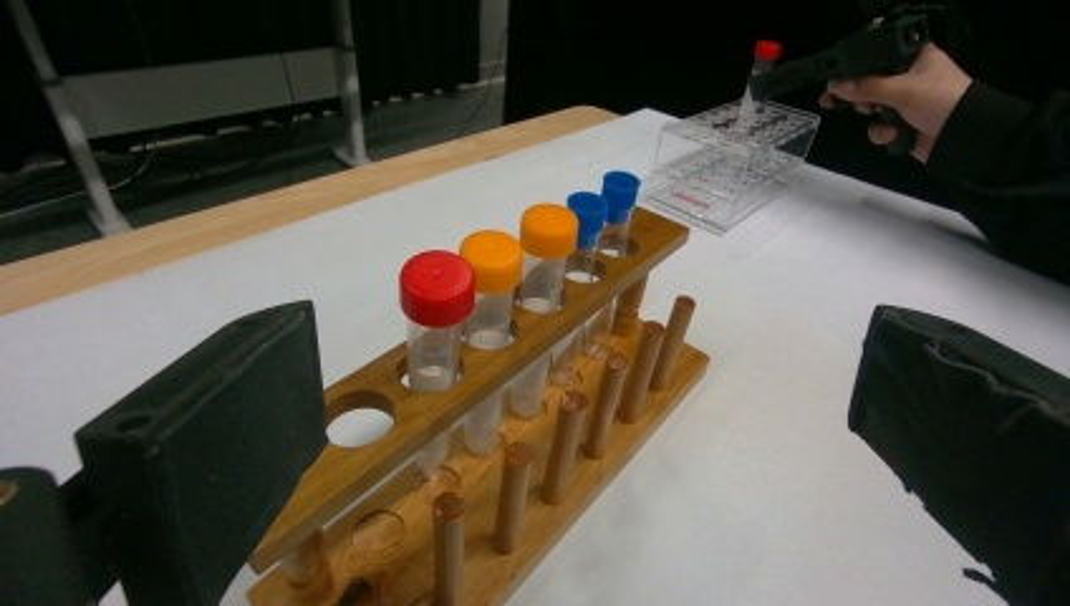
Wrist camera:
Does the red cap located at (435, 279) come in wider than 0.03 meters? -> no
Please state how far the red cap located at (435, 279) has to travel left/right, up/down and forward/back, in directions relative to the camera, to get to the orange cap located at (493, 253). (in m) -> 0.014 meters right, then 0.009 meters up, then 0.024 meters forward
